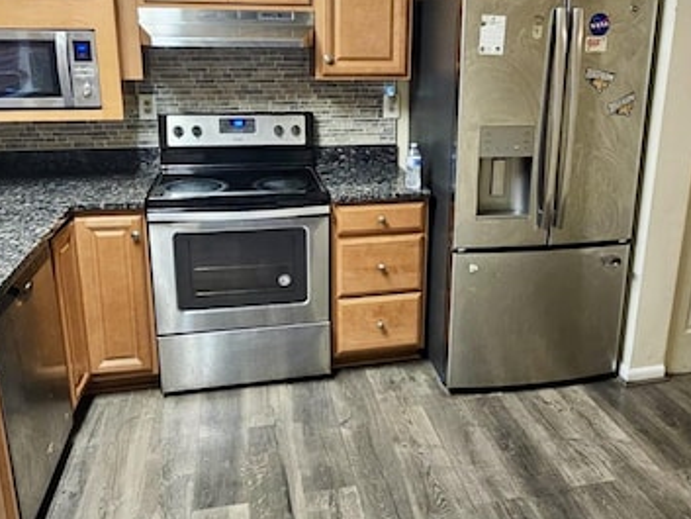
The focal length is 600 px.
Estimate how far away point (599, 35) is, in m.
2.393
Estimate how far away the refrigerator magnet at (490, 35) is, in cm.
234.0
